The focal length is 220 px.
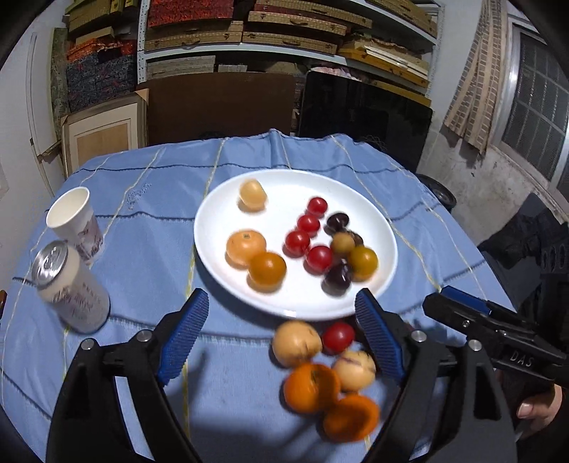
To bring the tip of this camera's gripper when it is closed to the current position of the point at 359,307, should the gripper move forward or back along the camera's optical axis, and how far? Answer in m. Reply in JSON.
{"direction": "back", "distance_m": 0.023}

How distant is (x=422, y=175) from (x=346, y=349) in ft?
5.157

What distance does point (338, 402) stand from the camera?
12.9 cm

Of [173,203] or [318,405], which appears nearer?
[318,405]

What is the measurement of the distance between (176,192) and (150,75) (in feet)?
3.592

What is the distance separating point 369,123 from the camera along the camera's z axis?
1.139 meters

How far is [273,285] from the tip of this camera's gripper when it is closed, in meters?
0.081

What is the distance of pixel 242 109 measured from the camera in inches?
41.45

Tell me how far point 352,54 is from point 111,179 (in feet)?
4.258

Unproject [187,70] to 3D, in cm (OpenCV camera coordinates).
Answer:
(-51.1, -90.1, 86.7)

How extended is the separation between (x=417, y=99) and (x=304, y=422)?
1.718 meters

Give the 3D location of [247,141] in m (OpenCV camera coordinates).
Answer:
(-0.084, -0.232, 0.506)

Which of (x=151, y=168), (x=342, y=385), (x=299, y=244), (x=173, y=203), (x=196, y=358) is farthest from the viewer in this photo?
(x=151, y=168)

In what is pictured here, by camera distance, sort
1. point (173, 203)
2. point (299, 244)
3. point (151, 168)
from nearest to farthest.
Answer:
point (299, 244)
point (173, 203)
point (151, 168)

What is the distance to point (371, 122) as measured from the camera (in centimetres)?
113.5

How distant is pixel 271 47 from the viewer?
85.1cm

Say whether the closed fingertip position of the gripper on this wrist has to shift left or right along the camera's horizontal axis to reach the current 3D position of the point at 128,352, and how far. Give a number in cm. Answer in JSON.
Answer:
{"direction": "left", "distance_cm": 5.7}

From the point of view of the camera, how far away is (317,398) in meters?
0.128

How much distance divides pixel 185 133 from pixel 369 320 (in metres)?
1.275

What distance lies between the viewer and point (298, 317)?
176mm

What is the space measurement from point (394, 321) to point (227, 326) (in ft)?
0.533

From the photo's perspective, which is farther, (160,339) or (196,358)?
(196,358)

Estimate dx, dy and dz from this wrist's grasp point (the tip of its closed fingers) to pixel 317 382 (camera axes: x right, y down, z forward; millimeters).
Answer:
(28, 76, 5)

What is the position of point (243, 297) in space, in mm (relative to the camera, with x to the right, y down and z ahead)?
(-32, 54, 183)

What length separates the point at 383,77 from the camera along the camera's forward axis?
3.563 feet

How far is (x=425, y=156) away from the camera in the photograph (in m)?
1.389

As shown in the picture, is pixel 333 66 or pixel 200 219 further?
pixel 333 66
